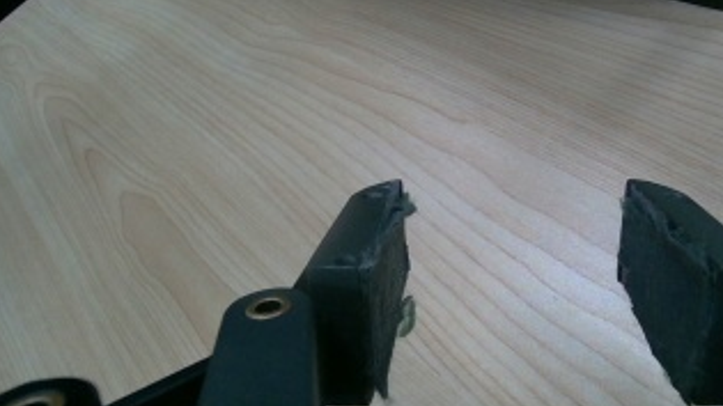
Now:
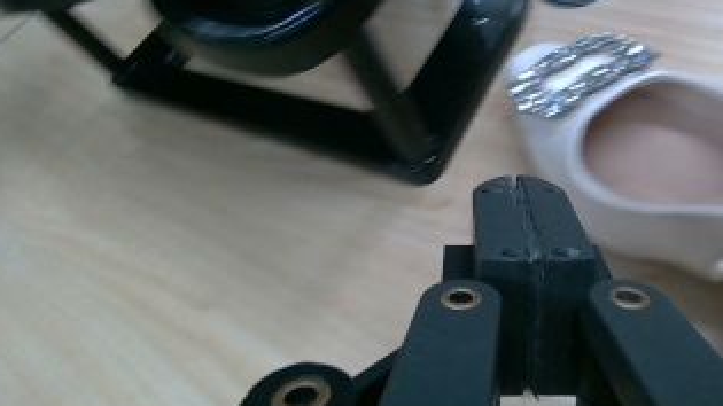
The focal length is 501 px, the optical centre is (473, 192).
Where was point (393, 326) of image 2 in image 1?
[708, 156]
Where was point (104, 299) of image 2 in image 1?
[343, 108]
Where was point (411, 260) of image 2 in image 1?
out of view
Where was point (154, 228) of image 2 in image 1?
[393, 45]
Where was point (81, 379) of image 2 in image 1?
[325, 180]
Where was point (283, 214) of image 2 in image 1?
[548, 35]
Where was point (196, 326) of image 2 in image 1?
[451, 139]
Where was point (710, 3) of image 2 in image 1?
out of view
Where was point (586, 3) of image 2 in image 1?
out of view
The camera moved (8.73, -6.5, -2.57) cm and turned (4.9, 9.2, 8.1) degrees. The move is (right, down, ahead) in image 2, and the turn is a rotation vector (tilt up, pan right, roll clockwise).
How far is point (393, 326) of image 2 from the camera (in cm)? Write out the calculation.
In image 1: (708, 156)
Lens distortion: small
Corrected for the turn = (708, 156) rotated by (-4.9, -9.2, -8.1) degrees = (611, 174)
Shift in x = 611 - 393 = 218 px
Pixels from centre = 611 - 473 = 138 px
Depth = (focal length * move right - pixels from centre * move ahead) / shift = (501 * 8.73 - 138 * (-2.57)) / 218 = (4373.73 - (-354.66)) / 218 = 4728.39 / 218 = 21.7 cm
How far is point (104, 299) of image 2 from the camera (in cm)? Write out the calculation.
In image 1: (343, 108)
Lens distortion: small
Corrected for the turn = (343, 108) rotated by (-4.9, -9.2, -8.1) degrees = (246, 174)
Shift in x = 246 - 104 = 142 px
Pixels from centre = 246 - 473 = -227 px
Depth = (focal length * move right - pixels from centre * move ahead) / shift = (501 * 8.73 - (-227) * (-2.57)) / 142 = (4373.73 - 583.39) / 142 = 3790.34 / 142 = 26.7 cm
